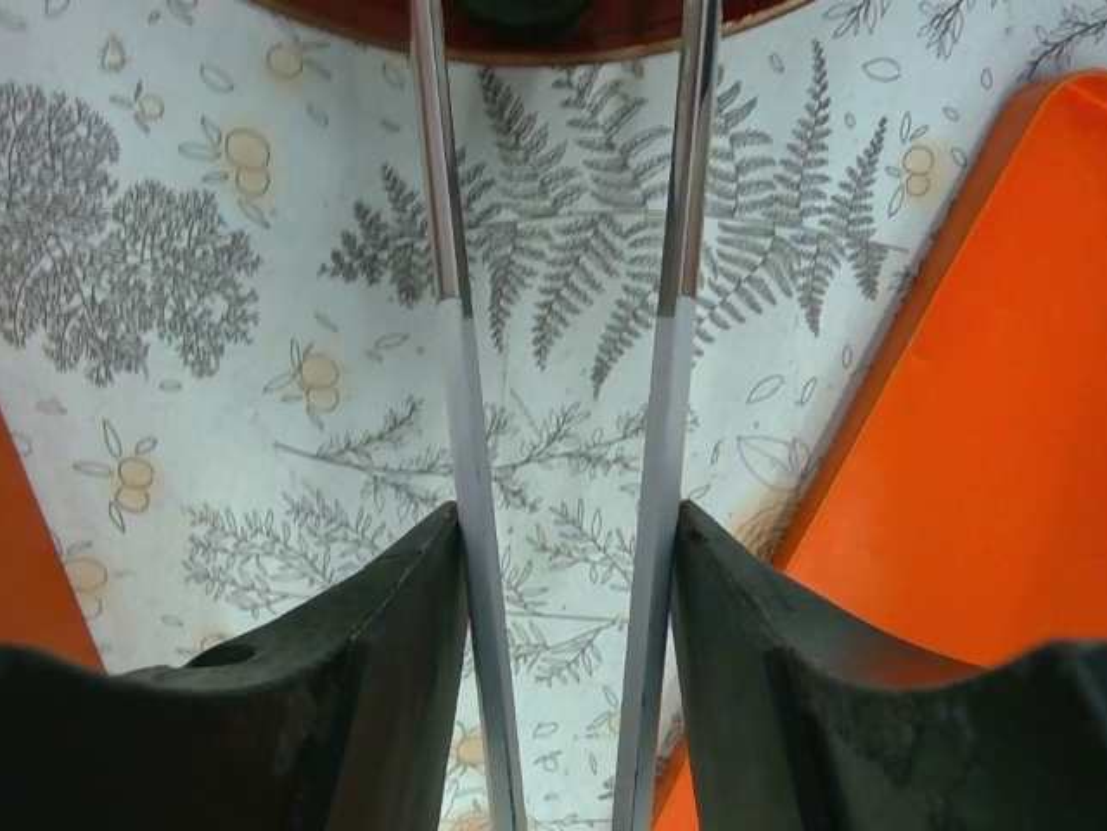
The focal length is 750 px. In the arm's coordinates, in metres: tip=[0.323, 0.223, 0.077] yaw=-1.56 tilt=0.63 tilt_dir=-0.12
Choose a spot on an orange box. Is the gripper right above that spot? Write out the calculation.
Orange box: pixel (1052, 497)
Where the gripper would land: (549, 424)
Error right in the image: about 0.162 m
Error up in the image: about -0.029 m
Image right, in the arm's axes = (cos(yaw), sin(yaw)) = (cos(-1.56), sin(-1.56)) = (0.011, -1.000)
Image up, in the arm's axes = (-sin(yaw), cos(yaw)) = (1.000, 0.011)
Move = error right * image right + error up * image up = 0.162 * (0.011, -1.000) + (-0.029) * (1.000, 0.011) = (-0.027, -0.162) m
New position = tip + move = (0.323, 0.223) + (-0.027, -0.162) = (0.296, 0.061) m
Distance to move = sqrt((-0.027)^2 + (-0.162)^2) = 0.164 m
Lined up (within 0.02 m)? 0.164 >= 0.02, so no
